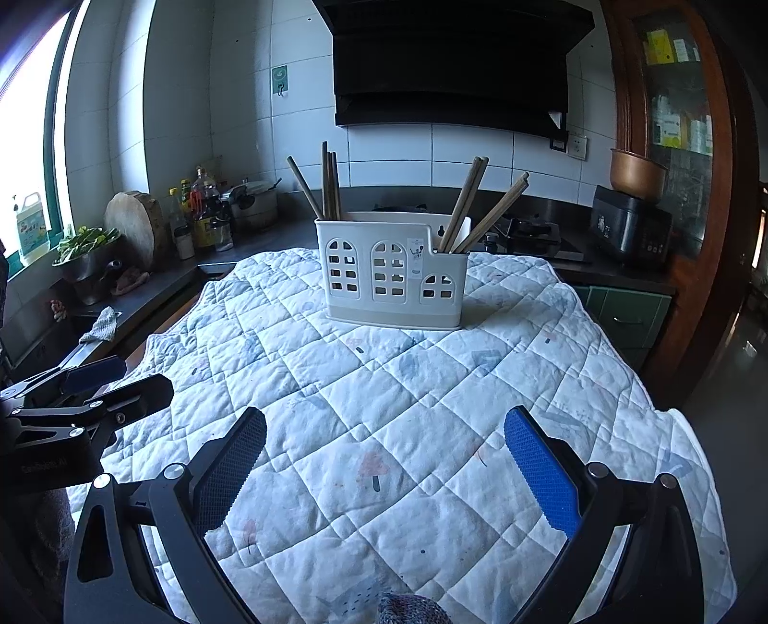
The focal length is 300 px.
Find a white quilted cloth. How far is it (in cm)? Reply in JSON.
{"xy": [385, 479], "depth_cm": 21.4}
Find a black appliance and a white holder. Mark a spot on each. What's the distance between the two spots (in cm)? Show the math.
Black appliance: at (625, 215), depth ≈ 63.5 cm
White holder: at (385, 276), depth ≈ 36.9 cm
Offset in the image plane ≈ 79.9 cm
Depth offset = 63.5 − 36.9 = 26.6 cm
Distance = √(offset in the image plane² + depth offset²) = √(79.9² + 26.6²) = 84.2 cm
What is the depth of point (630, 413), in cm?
23.6
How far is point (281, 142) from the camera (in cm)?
101.3
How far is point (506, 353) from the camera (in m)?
0.34
